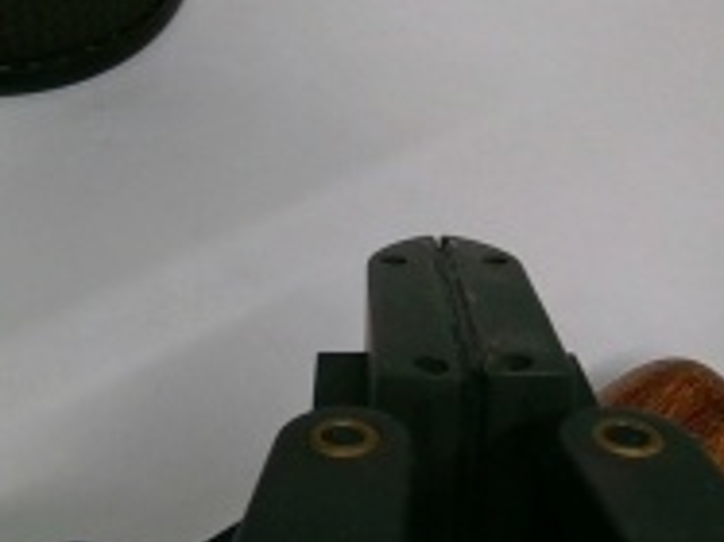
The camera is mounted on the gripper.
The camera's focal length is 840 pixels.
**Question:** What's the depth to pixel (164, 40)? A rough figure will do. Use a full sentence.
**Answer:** Along the camera's viewing axis, pixel (164, 40) is 7 in out.

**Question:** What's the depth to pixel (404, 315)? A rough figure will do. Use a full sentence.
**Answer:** Along the camera's viewing axis, pixel (404, 315) is 4 in out.

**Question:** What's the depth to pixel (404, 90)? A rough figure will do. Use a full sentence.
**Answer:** Along the camera's viewing axis, pixel (404, 90) is 7 in out.

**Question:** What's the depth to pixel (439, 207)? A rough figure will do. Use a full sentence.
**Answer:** Along the camera's viewing axis, pixel (439, 207) is 7 in out.

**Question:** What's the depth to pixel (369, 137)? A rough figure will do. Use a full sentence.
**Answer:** Along the camera's viewing axis, pixel (369, 137) is 7 in out.

